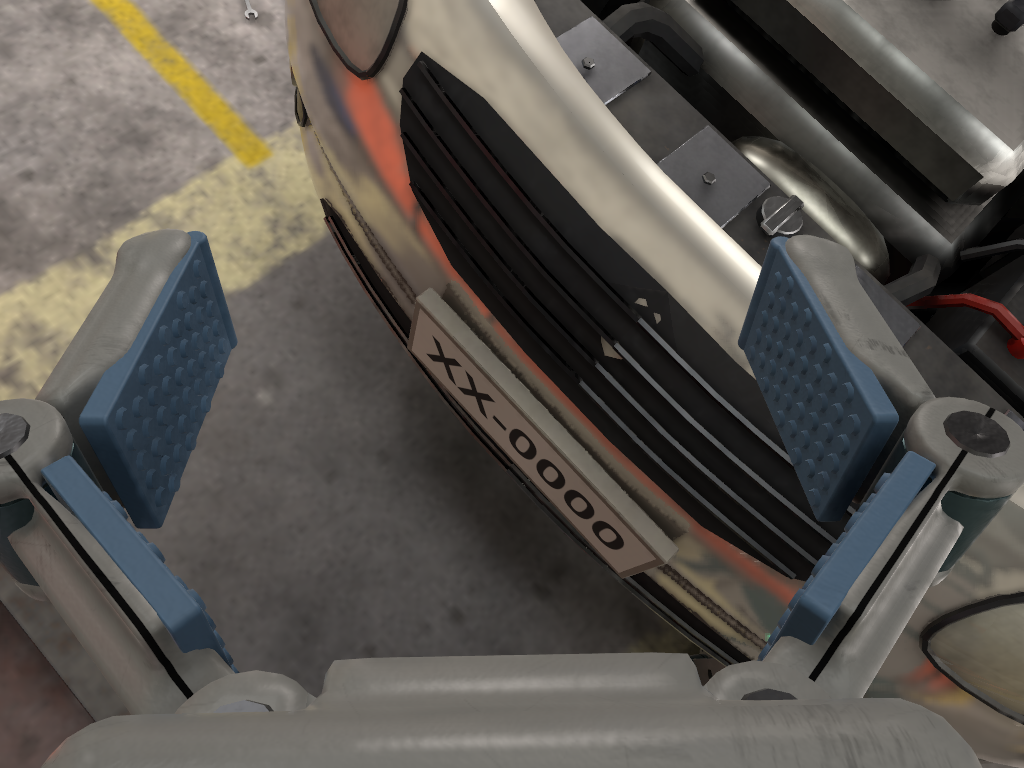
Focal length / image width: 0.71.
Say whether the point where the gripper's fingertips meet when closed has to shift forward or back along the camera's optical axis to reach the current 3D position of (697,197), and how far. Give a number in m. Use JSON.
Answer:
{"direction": "forward", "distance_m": 0.579}

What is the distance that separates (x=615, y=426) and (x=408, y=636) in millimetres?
709

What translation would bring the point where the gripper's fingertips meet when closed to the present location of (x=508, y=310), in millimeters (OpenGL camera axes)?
(0, 59, -639)

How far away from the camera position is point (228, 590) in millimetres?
1246

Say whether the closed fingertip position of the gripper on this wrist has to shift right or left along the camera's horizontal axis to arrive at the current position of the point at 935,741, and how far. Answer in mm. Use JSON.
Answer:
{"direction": "right", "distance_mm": 35}

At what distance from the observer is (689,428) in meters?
0.710

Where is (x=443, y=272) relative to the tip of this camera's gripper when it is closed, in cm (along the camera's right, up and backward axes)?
(-7.4, 10.8, -69.6)

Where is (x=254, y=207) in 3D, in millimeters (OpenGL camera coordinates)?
(-529, 362, -1513)

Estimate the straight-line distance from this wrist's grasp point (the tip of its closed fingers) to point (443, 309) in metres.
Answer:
0.704

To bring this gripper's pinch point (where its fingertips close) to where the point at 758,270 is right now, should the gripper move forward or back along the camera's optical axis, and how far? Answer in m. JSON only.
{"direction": "forward", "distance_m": 0.534}

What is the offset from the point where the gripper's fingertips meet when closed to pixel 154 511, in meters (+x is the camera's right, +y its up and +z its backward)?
(-0.048, -0.036, 0.028)

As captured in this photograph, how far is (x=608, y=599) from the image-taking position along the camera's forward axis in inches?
54.04

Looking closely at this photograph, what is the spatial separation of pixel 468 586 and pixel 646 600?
1.360 ft

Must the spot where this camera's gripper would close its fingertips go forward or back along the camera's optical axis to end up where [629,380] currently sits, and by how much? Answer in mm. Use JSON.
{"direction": "forward", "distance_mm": 593}

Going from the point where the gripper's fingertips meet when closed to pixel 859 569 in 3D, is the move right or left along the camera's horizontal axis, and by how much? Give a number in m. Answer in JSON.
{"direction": "right", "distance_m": 0.042}

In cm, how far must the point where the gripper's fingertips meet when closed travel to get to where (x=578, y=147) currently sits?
60.7

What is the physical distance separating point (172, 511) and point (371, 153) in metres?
0.772

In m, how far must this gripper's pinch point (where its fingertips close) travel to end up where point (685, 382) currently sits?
0.585

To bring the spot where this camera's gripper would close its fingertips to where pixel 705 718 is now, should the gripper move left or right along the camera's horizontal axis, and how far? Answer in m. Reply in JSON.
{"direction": "right", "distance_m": 0.018}

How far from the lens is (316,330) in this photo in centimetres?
144.5
